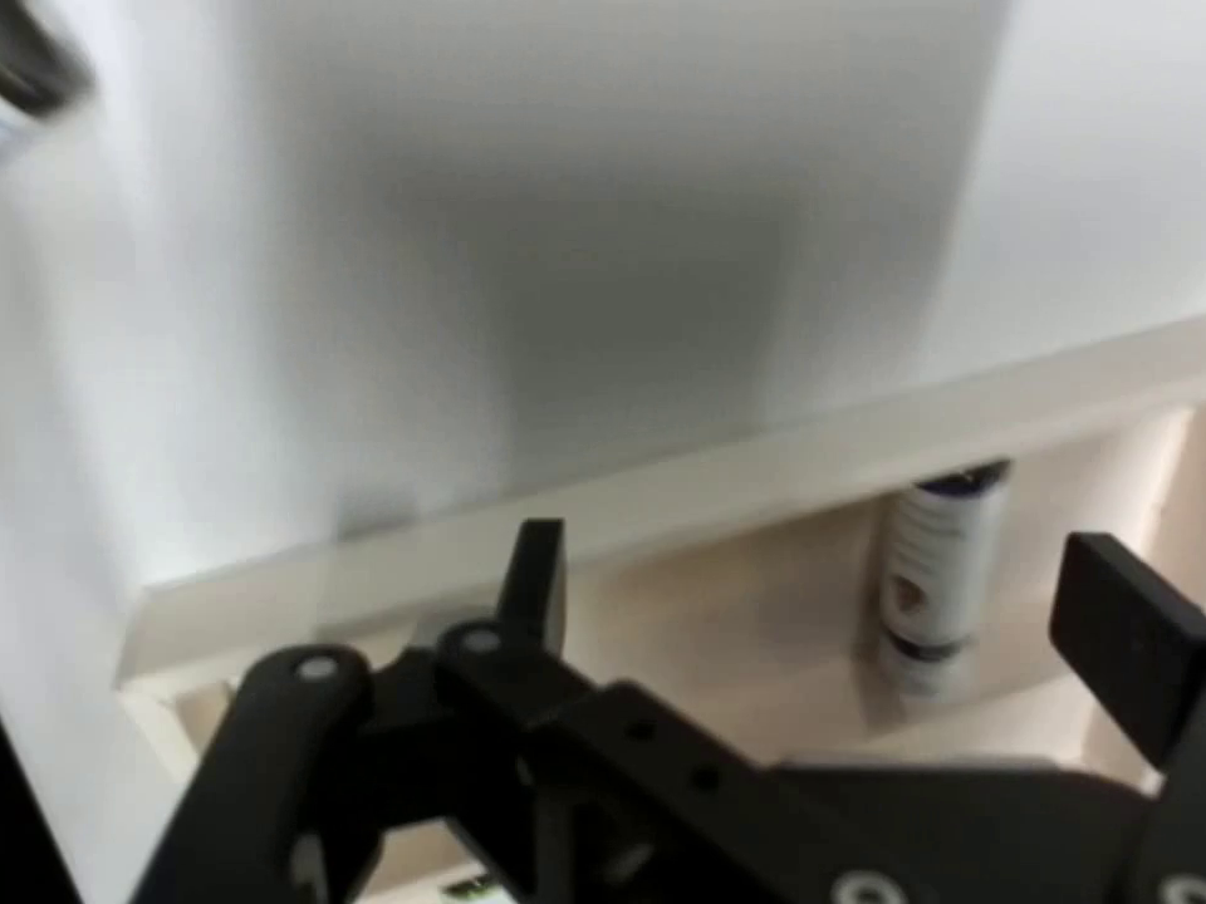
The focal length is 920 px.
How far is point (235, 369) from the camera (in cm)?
16.0
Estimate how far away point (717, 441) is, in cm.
19.9
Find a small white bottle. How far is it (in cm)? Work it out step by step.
Location: (942, 522)
Endpoints: (882, 563), (989, 583)
Size in pixels = √((989 − 882)² + (583 − 563)²) = 109 px
Real size ≈ 2.5 cm
Distance = focal length × real size ÷ size in pixels = 920 × 2.5 ÷ 109 = 21.1 cm
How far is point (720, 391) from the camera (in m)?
0.192
